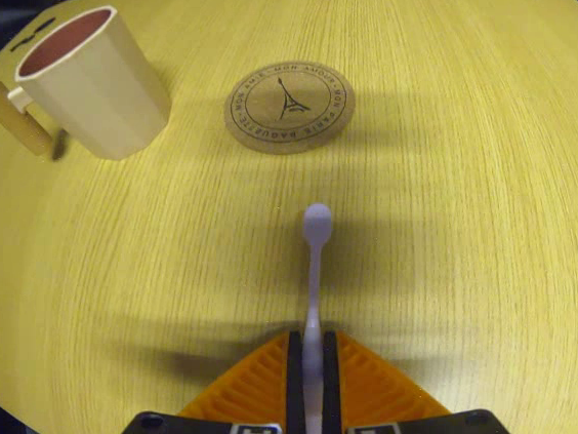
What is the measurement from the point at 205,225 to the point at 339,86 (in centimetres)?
15.2

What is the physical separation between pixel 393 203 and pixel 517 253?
0.280 ft

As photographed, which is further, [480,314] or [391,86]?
[391,86]

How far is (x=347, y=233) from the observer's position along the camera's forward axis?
186mm

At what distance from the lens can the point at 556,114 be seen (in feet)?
0.61

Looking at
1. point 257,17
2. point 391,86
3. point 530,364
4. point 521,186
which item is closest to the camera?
point 530,364

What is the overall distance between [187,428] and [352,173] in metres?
0.18

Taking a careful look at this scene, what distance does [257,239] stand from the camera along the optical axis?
19.4 centimetres

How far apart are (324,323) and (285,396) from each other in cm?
7.4

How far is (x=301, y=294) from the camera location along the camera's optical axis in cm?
17.6

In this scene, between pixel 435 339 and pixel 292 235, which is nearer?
pixel 435 339

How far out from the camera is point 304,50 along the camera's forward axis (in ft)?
0.83

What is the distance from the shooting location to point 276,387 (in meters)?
0.10

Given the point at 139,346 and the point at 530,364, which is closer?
the point at 530,364

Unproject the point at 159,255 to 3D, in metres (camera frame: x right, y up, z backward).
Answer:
(-0.084, -0.029, -0.200)

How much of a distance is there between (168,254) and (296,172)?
102 mm

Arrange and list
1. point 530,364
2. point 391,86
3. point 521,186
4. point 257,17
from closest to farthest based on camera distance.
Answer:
1. point 530,364
2. point 521,186
3. point 391,86
4. point 257,17

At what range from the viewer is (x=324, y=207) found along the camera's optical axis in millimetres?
186

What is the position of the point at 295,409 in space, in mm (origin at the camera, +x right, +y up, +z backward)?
(1, -70, -88)

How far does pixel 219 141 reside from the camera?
22.9cm

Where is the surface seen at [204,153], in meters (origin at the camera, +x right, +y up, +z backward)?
(-0.061, 0.051, -0.226)

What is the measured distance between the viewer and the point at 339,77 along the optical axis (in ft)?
0.77

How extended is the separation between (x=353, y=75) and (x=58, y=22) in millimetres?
586
